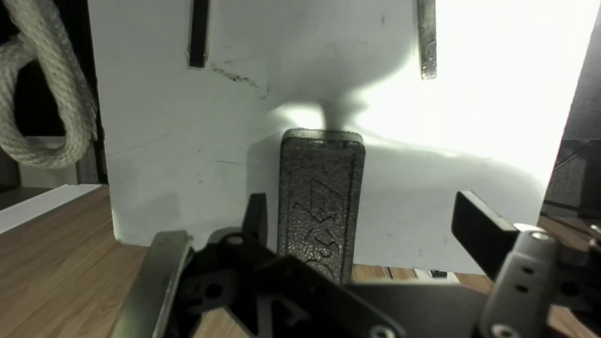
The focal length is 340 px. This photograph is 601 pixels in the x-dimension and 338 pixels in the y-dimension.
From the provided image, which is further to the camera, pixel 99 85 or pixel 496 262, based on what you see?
pixel 99 85

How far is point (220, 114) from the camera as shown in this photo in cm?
22.7

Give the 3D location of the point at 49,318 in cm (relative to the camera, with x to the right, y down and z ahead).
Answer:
(-39.7, 23.7, 54.6)

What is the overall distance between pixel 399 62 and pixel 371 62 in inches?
0.66

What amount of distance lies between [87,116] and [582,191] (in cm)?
135.1

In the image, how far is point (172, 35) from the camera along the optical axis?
0.218 meters

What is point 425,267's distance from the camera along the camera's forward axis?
23.8cm

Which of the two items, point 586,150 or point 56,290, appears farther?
point 586,150

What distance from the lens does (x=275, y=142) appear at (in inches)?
8.96

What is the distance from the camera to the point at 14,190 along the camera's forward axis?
1128 mm

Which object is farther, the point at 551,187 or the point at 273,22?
the point at 551,187

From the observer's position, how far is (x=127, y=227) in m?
0.256

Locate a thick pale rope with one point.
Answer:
[63,79]

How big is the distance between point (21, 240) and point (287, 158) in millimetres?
875

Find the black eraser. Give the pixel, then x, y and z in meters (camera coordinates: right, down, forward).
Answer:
[319,188], at (0.012, 0.012, 0.208)

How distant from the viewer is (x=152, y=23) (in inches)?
8.59

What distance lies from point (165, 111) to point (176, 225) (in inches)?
3.20

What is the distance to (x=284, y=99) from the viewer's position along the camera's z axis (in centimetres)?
22.0

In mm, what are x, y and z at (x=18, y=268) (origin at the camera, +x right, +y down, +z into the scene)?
(-555, 196, 680)
